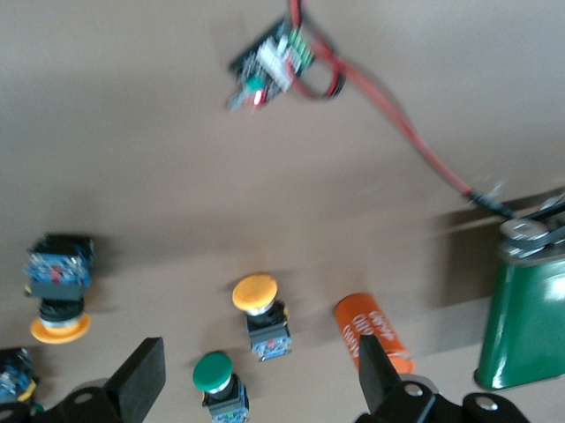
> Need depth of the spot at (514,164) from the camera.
~30.4 cm
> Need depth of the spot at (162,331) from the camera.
~31.8 cm
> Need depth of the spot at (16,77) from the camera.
~21.3 cm
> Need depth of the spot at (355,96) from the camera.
~25.4 cm
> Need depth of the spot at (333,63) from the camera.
~23.9 cm
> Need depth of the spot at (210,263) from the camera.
~29.5 cm
